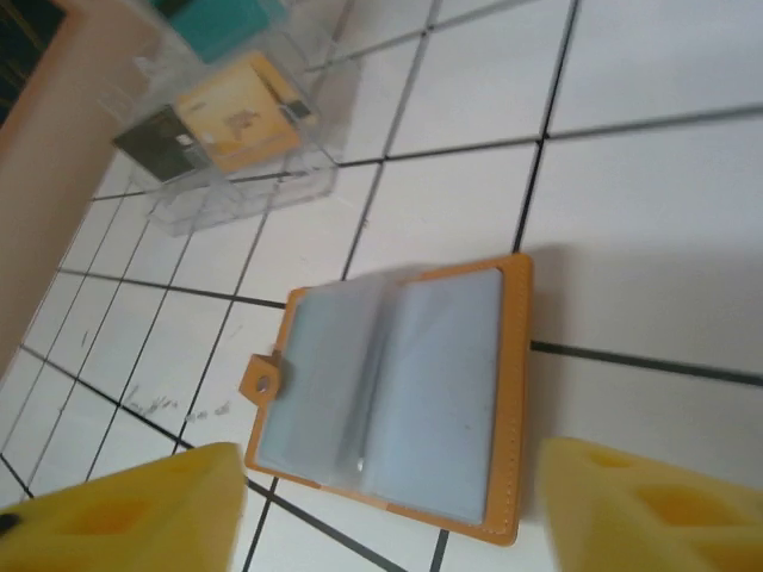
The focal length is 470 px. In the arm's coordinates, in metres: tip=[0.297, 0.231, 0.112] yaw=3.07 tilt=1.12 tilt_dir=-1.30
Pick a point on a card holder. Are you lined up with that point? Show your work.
Card holder: pixel (448, 393)
Spot straight below the gripper: (556, 508)
Error right in the image ≈ -0.028 m
Error up in the image ≈ 0.043 m
Image right, in the arm's axes = (cos(yaw), sin(yaw)) = (cos(3.07), sin(3.07)) = (-0.997, 0.072)
Image up, in the arm's axes = (-sin(yaw), cos(yaw)) = (-0.072, -0.997)
Move = error right * image right + error up * image up = -0.028 * (-0.997, 0.072) + 0.043 * (-0.072, -0.997) = (0.025, -0.045) m
New position = tip + move = (0.297, 0.231) + (0.025, -0.045) = (0.322, 0.186) m
Distance to move = sqrt(0.025^2 + (-0.045)^2) = 0.051 m
Lined up (within 0.02 m)? 0.051 >= 0.02, so no
